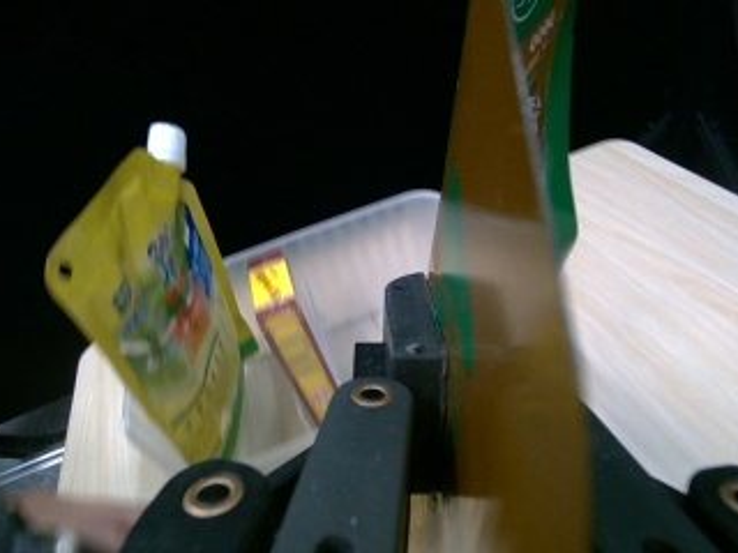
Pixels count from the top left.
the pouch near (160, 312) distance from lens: 25.6 cm.
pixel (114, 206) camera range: 23.4 cm.
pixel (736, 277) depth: 36.9 cm.
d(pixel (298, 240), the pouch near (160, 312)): 13.7 cm.
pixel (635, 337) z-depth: 34.9 cm.
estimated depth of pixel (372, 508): 5.2 cm.
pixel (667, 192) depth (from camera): 46.2 cm.
